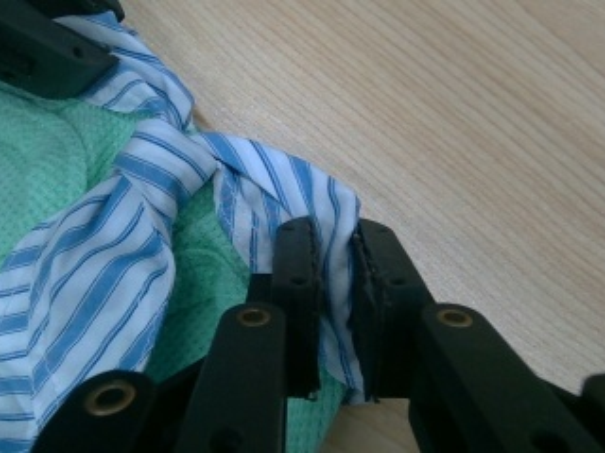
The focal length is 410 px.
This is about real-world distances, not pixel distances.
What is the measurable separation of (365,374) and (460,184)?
6.5 cm

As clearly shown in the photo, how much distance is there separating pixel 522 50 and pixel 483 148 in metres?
0.033

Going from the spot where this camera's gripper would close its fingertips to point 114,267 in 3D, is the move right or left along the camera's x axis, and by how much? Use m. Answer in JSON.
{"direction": "left", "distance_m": 0.043}

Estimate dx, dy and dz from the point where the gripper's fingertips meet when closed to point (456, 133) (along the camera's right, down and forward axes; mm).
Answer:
(37, -33, 6)

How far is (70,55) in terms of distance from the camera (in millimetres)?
103

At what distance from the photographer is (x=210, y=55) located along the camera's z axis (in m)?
0.129

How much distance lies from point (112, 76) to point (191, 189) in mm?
54

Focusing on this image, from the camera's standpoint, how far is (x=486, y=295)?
110 millimetres

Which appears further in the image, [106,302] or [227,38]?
[227,38]

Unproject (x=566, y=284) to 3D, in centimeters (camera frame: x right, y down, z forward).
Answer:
(6.9, 1.5, 10.9)

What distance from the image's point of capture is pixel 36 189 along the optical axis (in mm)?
109

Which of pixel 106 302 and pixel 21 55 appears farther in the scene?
pixel 21 55

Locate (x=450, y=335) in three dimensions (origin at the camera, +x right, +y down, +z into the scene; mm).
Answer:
(22, 16, 61)

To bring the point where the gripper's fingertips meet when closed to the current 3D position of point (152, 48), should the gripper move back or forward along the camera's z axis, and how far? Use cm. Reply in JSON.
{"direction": "forward", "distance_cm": 1.8}

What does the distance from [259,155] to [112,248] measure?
36mm

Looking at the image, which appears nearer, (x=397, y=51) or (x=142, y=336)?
(x=142, y=336)

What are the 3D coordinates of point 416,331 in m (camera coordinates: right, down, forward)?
(0.019, 0.017, 0.067)

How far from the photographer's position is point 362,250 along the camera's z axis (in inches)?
3.25

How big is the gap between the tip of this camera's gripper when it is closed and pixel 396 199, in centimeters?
2.4

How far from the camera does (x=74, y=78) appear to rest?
0.355ft

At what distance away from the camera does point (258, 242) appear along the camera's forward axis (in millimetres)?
90

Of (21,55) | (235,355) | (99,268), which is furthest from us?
(21,55)

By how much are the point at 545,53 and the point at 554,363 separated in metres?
0.088

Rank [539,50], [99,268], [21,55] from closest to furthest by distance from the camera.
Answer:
[99,268], [21,55], [539,50]

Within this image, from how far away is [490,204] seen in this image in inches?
4.48

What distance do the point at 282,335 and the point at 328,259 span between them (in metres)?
0.027

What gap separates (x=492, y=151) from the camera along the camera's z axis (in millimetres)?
117
